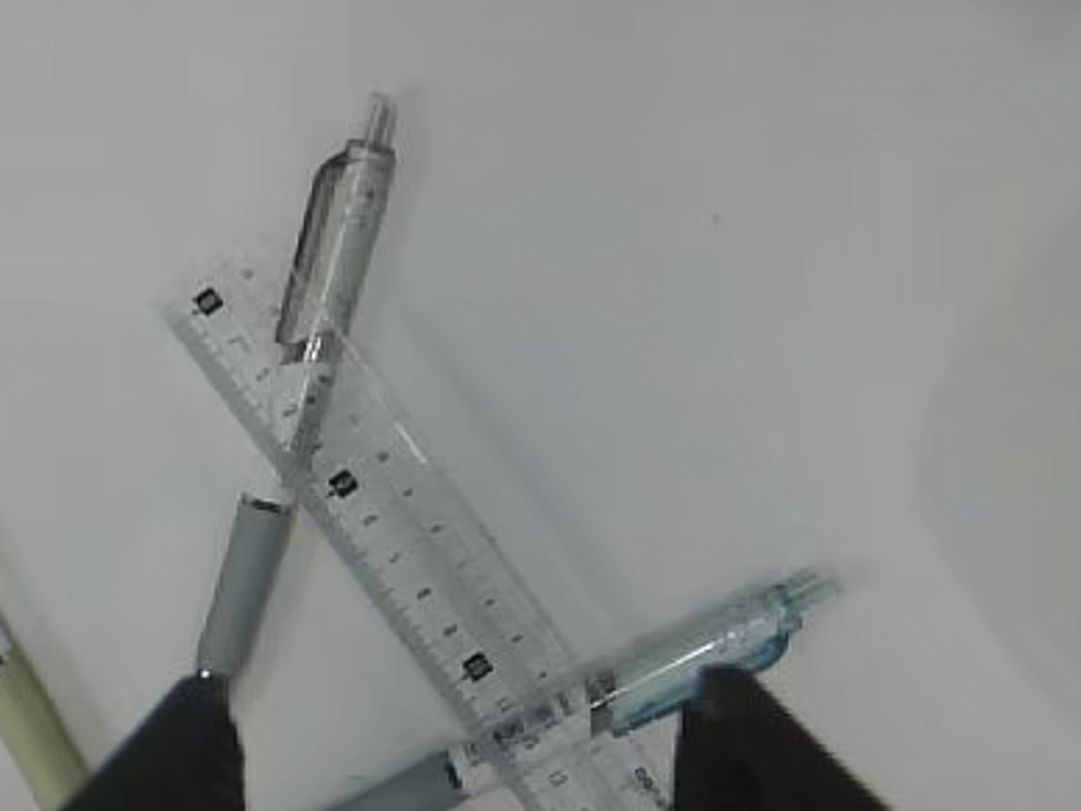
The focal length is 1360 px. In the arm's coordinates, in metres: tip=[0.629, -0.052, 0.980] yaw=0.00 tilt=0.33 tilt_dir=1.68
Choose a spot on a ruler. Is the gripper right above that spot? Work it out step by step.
Ruler: pixel (402, 544)
Where the gripper would land: (461, 455)
Offset right in the image ≈ -0.013 m
Offset up in the image ≈ -0.019 m
Image right, in the arm's axes = (cos(yaw), sin(yaw)) = (cos(0.00), sin(0.00)) = (1.000, 0.000)
Image up, in the arm's axes = (-sin(yaw), cos(yaw)) = (0.000, 1.000)
Move = offset right × image right + offset up × image up = -0.013 × (1.000, 0.000) + (-0.019) × (0.000, 1.000) = (-0.013, -0.019) m
Target = tip + move = (0.629, -0.052) + (-0.013, -0.019) = (0.616, -0.071) m
Distance to move = √((-0.013)² + (-0.019)²) = 0.023 m
Lined up (within 0.02 m)? 0.023 ≥ 0.02, so no
